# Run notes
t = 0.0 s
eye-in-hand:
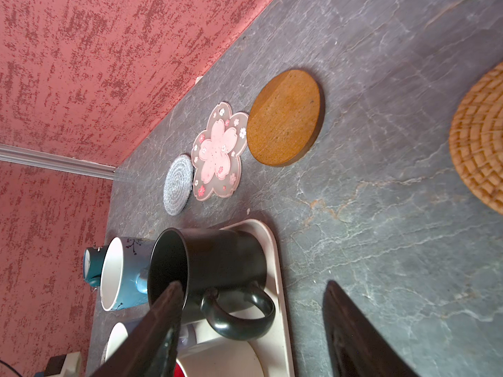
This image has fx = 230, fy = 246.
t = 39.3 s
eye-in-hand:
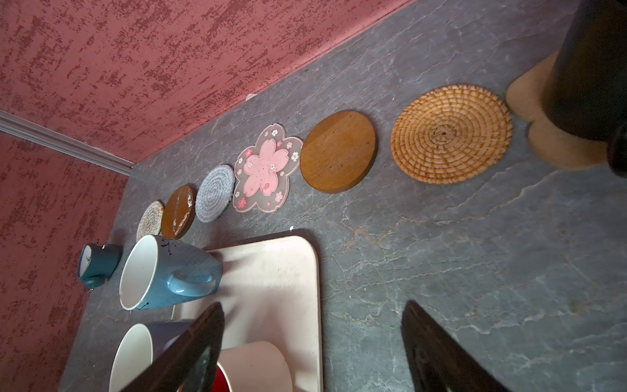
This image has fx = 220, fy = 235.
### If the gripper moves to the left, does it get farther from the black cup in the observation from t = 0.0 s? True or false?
False.

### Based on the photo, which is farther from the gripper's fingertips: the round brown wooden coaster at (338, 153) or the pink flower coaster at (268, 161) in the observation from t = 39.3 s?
The pink flower coaster.

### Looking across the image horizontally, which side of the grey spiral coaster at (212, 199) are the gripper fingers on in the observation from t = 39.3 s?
Right.

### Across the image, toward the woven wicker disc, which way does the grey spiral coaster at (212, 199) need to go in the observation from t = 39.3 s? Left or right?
Right.

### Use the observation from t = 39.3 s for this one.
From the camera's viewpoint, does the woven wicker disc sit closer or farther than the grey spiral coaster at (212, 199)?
Closer.

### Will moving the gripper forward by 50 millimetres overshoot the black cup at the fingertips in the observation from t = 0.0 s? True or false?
False.

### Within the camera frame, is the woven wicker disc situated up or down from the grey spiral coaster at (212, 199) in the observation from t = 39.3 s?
Up.

